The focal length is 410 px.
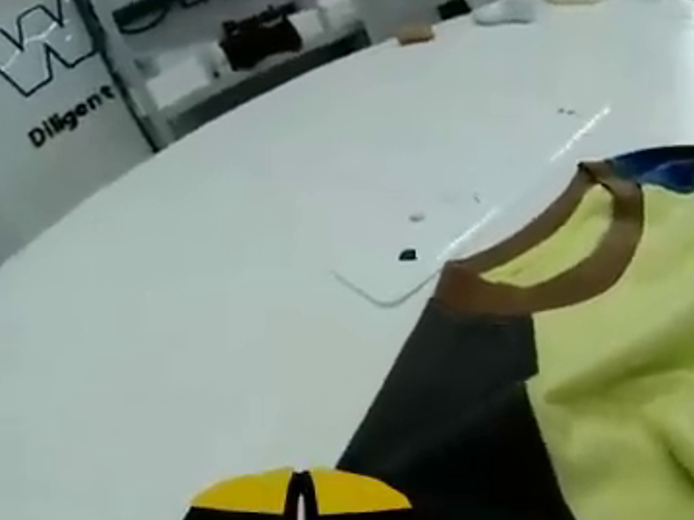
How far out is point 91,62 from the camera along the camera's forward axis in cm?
171.5

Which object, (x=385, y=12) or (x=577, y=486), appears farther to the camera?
(x=385, y=12)

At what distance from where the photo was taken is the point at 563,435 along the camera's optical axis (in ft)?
0.34

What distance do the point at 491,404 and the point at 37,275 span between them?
0.53 metres

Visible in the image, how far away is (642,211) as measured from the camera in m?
0.18

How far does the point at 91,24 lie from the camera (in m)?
1.63

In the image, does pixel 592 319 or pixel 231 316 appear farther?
pixel 231 316

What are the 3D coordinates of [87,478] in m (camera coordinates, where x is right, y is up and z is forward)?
(-0.128, -0.110, 0.155)

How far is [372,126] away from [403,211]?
179 millimetres

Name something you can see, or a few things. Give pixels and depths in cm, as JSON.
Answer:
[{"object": "black sleeve", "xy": [447, 404], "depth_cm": 14.0}]

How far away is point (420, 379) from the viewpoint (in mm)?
154

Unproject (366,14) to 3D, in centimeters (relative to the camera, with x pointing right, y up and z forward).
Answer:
(13.1, 125.9, 184.1)

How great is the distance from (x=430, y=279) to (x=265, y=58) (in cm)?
182.6

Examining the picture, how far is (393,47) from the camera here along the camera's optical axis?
0.77 meters

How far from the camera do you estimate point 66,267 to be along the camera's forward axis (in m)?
0.39

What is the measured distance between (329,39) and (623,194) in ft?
6.64

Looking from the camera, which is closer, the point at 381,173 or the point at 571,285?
the point at 571,285

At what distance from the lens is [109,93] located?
72.18 inches
